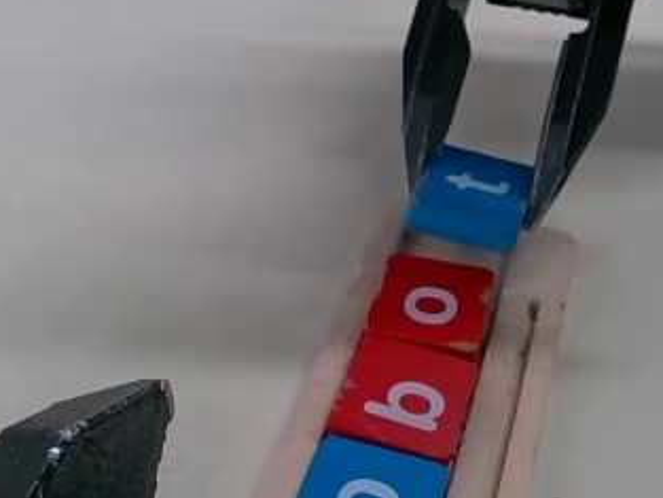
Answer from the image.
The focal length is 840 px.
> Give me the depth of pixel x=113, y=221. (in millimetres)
about 266 millimetres
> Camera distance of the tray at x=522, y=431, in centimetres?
about 20.2 centimetres
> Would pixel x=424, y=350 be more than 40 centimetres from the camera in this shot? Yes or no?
no
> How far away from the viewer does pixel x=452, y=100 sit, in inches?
about 9.9 inches
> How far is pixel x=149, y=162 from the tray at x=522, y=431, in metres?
about 0.155 metres
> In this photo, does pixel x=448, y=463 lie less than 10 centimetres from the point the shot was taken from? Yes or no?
no
